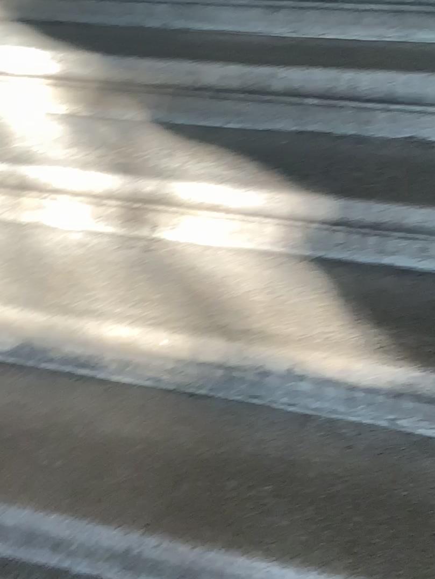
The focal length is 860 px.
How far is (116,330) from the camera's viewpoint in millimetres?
1422

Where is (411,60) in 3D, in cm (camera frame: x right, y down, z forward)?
(41, -49, 183)

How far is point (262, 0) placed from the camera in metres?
2.06

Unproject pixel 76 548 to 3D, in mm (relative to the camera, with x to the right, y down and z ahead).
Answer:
(-206, 378, 1263)

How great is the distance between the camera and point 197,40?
190cm

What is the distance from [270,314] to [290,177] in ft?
0.94

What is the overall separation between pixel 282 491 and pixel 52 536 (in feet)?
1.12

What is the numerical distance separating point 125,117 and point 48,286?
523 millimetres

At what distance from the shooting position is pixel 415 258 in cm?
157

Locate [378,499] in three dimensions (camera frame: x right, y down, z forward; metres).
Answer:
(0.23, 0.30, 1.23)

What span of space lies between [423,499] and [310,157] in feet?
2.28

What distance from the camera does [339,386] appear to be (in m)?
1.41

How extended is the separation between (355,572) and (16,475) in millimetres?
503

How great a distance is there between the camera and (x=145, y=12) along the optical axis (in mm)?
2121

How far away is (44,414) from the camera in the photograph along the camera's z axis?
1394 mm

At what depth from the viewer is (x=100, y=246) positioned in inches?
63.9

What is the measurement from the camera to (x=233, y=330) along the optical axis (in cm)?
138
